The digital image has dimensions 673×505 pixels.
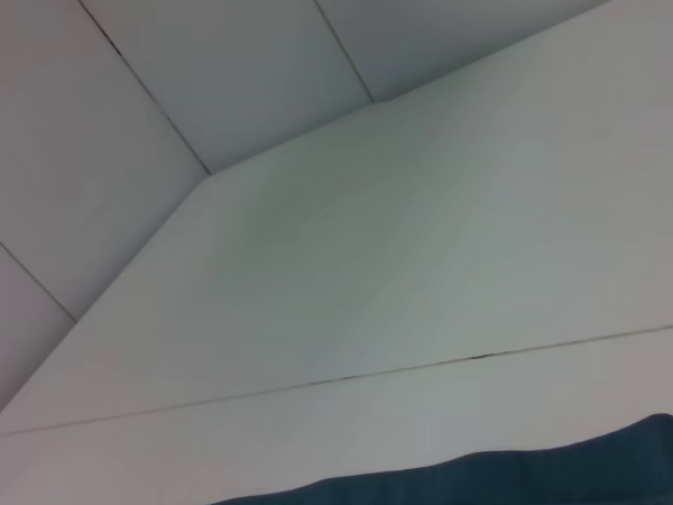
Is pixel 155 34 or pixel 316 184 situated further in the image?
pixel 155 34

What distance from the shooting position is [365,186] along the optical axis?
0.788m

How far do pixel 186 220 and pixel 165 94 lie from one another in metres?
0.236

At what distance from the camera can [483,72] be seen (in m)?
0.870

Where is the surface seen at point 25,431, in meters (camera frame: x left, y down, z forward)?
(0.360, 0.207, 0.796)

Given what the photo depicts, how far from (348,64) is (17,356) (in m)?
0.630

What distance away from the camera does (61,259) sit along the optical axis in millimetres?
1039

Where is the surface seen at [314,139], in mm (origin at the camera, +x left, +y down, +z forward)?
(34, -176, 1060)

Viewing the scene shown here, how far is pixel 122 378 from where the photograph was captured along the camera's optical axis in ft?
2.462

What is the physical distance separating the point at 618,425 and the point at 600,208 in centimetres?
20.2

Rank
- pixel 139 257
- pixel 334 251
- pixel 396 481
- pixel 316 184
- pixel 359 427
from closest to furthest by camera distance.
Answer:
pixel 396 481 < pixel 359 427 < pixel 334 251 < pixel 316 184 < pixel 139 257

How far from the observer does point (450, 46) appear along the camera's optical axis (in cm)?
93.0

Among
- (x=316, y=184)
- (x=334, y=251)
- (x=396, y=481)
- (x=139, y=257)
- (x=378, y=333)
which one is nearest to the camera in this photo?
(x=396, y=481)

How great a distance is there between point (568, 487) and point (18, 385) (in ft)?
2.773

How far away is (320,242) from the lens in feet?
2.400

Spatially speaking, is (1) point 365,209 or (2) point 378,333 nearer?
(2) point 378,333

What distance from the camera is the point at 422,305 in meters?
0.526

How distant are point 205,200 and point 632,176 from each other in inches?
30.25

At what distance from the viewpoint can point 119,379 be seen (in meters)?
0.752

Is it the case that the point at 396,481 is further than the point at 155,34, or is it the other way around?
the point at 155,34

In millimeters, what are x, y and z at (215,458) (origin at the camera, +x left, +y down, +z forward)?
(92, 157, 522)

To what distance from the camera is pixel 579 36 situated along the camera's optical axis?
783 millimetres

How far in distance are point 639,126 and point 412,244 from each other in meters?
0.210
